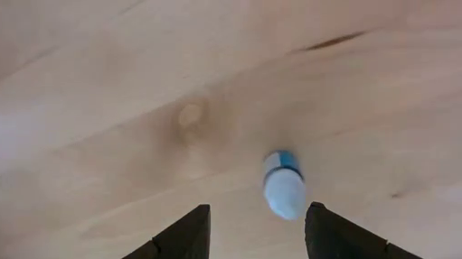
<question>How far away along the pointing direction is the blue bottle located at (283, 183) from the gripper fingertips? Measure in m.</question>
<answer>0.023 m.</answer>
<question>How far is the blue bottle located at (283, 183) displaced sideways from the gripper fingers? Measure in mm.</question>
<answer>17 mm to the right.</answer>
